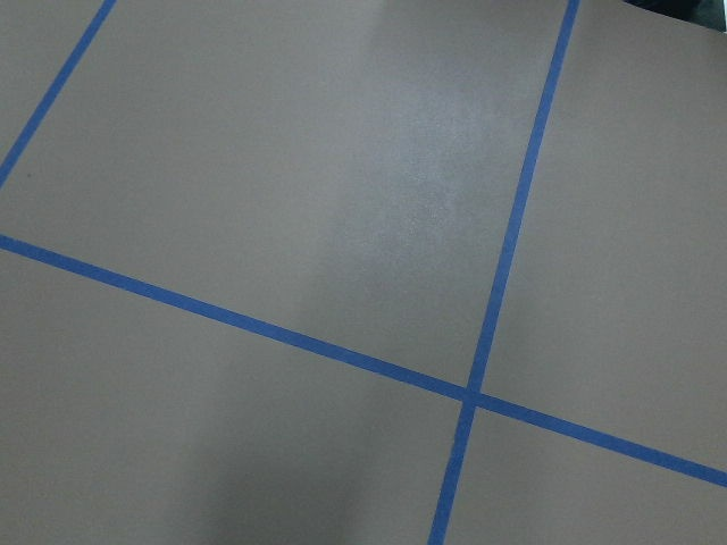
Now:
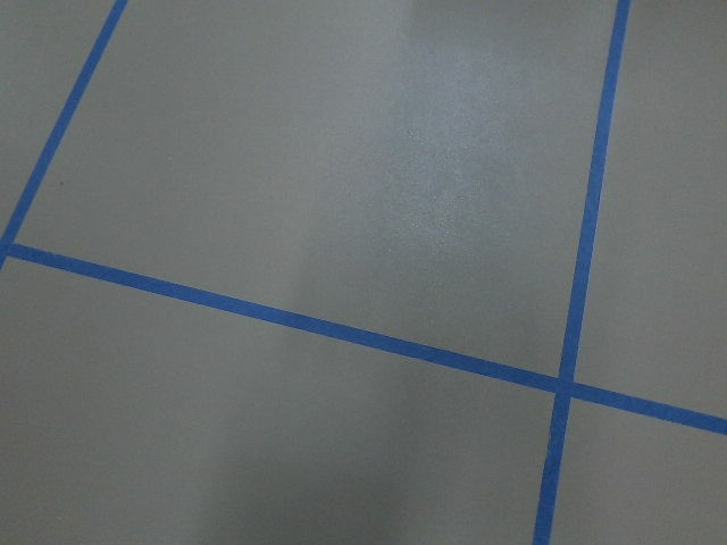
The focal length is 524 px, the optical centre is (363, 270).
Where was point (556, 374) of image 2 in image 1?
[465, 384]
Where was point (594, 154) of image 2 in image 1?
[518, 191]
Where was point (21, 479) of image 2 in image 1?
out of view
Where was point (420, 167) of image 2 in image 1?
[362, 189]
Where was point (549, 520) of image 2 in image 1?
[445, 514]
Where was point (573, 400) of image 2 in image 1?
[477, 408]
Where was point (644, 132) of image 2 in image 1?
[564, 174]
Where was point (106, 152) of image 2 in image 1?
[73, 150]
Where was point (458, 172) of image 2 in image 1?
[395, 196]
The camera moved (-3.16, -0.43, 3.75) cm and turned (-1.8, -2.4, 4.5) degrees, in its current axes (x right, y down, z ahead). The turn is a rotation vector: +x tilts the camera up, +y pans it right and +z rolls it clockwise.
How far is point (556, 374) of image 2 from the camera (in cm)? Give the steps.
Match in image 1: (465, 384)
Lens distortion: small
Without the rotation = (465, 384) rotated by (1.8, 2.4, -4.5) degrees = (495, 359)
Shift in x = 495 - 556 = -61 px
Pixels from centre = 495 - 363 = 132 px
Depth = (focal length * move right - pixels from centre * move ahead) / shift = (524 * (-3.16) - 132 * 3.75) / (-61) = (-1655.84 - 495) / (-61) = -2150.84 / (-61) = 35.3 cm
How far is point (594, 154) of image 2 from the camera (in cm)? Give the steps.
Match in image 1: (518, 191)
Lens distortion: small
Without the rotation = (518, 191) rotated by (1.8, 2.4, -4.5) degrees = (536, 160)
Shift in x = 536 - 594 = -58 px
Pixels from centre = 536 - 363 = 173 px
Depth = (focal length * move right - pixels from centre * move ahead) / shift = (524 * (-3.16) - 173 * 3.75) / (-58) = (-1655.84 - 648.75) / (-58) = -2304.59 / (-58) = 39.7 cm
